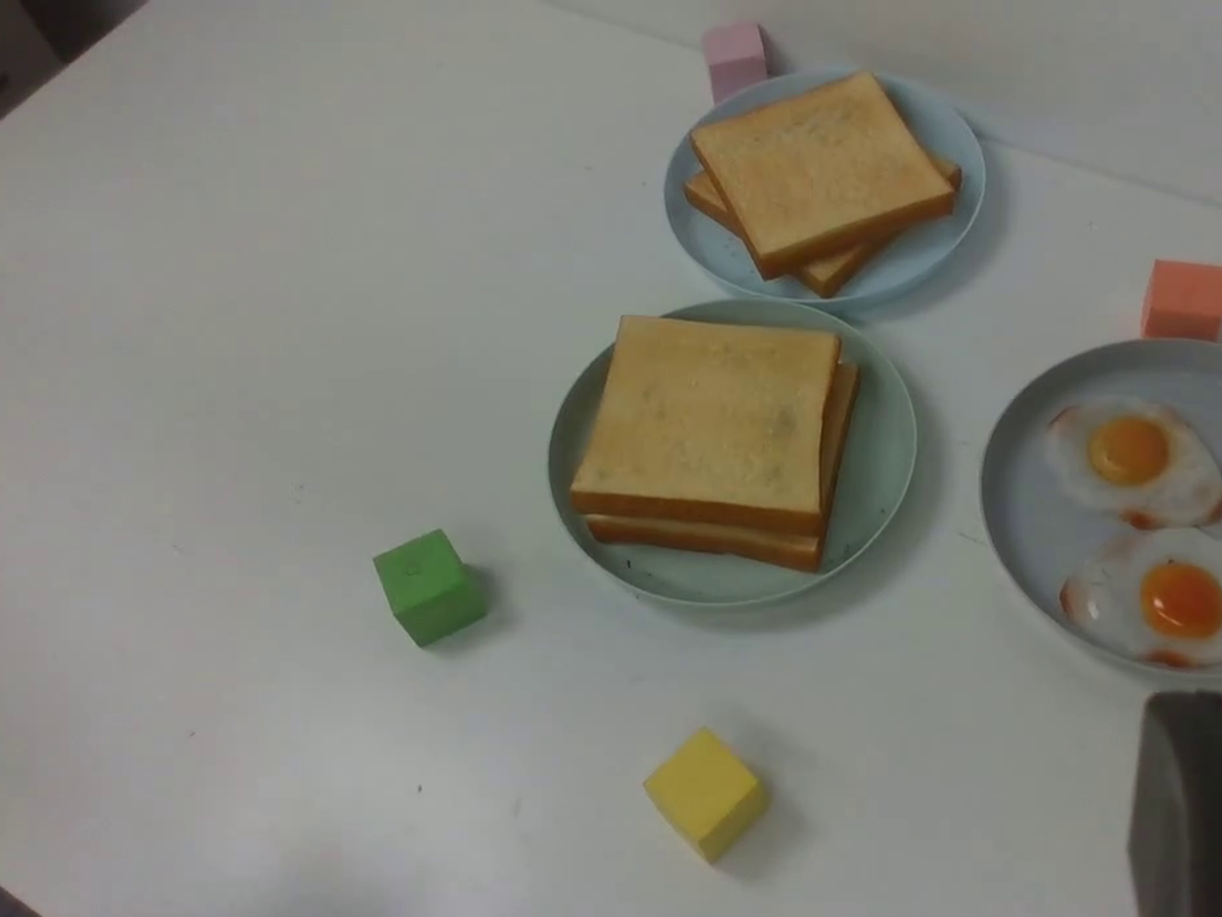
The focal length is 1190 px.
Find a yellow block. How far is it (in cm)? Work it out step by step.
Position in the image: (706, 791)
Edges: (670, 756), (744, 831)
Apparent size = √((744 - 670)² + (831 - 756)²) = 105 px
True size ≈ 4.4 cm
Distance from the camera = focal length · true size / apparent size = 1190 · 4.4 / 105 = 49.9 cm
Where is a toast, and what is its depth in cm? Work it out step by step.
Position in the image: (829, 181)
Edges: (728, 206), (913, 137)
Apparent size = √((913 - 728)² + (206 - 137)²) = 197 px
True size ≈ 11.5 cm
Distance from the camera = focal length · true size / apparent size = 1190 · 11.5 / 197 = 69.5 cm
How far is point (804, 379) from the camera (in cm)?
58.7
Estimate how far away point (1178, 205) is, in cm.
68.5
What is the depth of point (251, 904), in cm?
51.2
